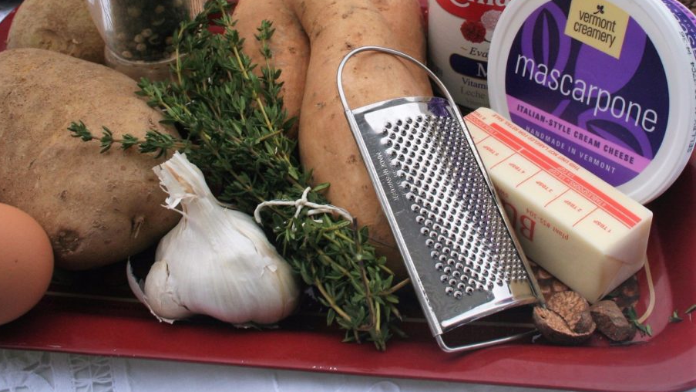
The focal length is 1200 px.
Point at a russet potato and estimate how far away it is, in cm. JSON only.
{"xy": [51, 160], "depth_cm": 53.5}
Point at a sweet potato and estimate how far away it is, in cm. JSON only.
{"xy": [361, 76], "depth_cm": 54.3}
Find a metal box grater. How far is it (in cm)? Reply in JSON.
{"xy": [441, 207], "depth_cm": 50.3}
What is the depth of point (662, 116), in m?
0.518
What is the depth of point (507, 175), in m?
0.524
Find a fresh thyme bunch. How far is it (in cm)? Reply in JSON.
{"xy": [262, 166], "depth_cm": 53.5}
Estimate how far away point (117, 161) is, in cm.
53.4
